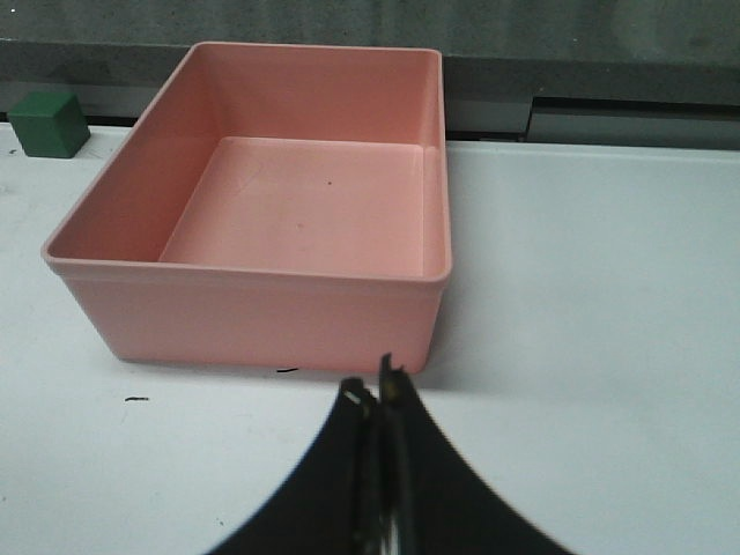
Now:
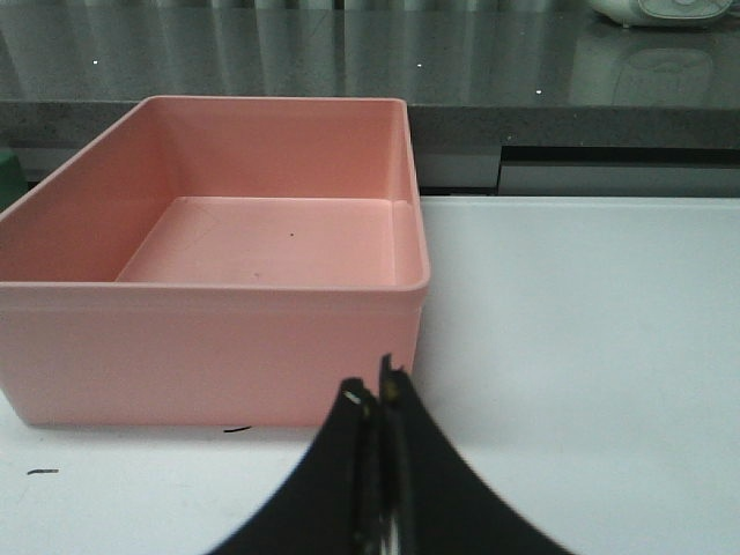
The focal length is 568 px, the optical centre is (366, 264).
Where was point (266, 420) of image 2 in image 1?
[311, 365]
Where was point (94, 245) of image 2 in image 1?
[158, 198]
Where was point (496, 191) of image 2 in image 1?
[525, 136]
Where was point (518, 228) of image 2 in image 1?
[541, 180]
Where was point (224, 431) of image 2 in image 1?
[277, 371]
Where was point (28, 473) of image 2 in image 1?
[125, 400]
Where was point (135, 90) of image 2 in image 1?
[182, 31]
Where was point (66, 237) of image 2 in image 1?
[137, 197]
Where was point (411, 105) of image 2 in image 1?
[446, 56]
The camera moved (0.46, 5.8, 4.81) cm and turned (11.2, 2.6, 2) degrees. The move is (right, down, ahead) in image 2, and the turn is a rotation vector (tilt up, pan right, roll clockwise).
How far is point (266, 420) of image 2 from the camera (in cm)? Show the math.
Same point in image 1: (311, 365)
Lens distortion: small
Without the rotation = (311, 365) rotated by (-11.2, -2.6, -2) degrees = (287, 489)
Disparity in y = 489 - 420 = 69 px
Pixels from centre = 489 - 264 = 225 px
Depth = (focal length × move down - pixels from centre × move ahead) / disparity = (568 × 5.8 - 225 × 4.81) / 69 = (3294.4 - 1082.25) / 69 = 2212.15 / 69 = 32.1 cm
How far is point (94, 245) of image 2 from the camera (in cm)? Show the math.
Same point in image 1: (158, 198)
Lens distortion: small
Without the rotation = (158, 198) rotated by (-11.2, -2.6, -2) degrees = (128, 317)
Disparity in y = 317 - 245 = 72 px
Pixels from centre = 317 - 264 = 53 px
Depth = (focal length × move down - pixels from centre × move ahead) / disparity = (568 × 5.8 - 53 × 4.81) / 72 = (3294.4 - 254.93) / 72 = 3039.47 / 72 = 42.2 cm
